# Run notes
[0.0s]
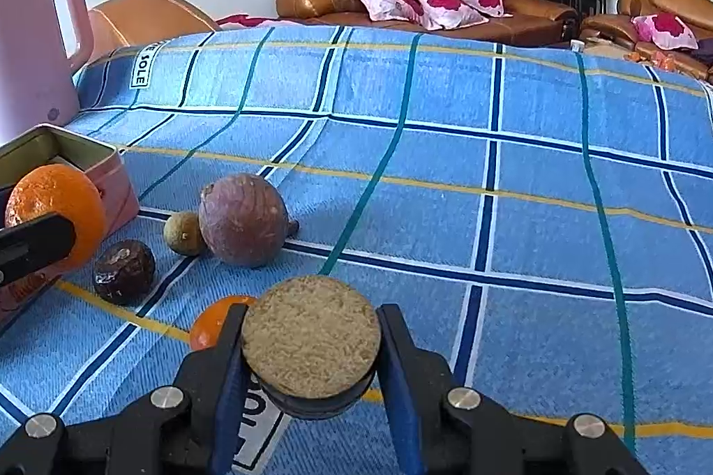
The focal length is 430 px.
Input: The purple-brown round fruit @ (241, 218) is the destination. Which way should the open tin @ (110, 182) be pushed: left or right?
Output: right
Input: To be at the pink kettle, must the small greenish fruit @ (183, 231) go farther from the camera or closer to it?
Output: farther
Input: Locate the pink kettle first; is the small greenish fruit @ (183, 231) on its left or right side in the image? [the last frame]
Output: right
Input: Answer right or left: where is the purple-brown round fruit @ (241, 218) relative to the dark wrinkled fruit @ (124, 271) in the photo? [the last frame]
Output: right
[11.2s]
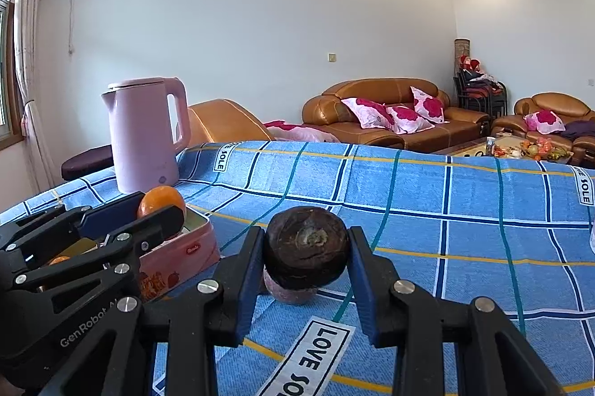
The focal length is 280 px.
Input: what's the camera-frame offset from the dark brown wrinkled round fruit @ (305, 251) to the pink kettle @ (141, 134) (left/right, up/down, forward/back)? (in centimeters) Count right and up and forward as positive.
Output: (-29.6, 8.7, 33.6)
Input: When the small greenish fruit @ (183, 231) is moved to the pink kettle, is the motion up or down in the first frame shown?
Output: up
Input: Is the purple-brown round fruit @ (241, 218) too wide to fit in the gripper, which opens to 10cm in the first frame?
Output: no
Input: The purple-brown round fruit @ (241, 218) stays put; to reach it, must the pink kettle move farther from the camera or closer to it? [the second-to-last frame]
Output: closer
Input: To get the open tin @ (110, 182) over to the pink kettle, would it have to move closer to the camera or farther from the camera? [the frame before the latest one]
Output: farther
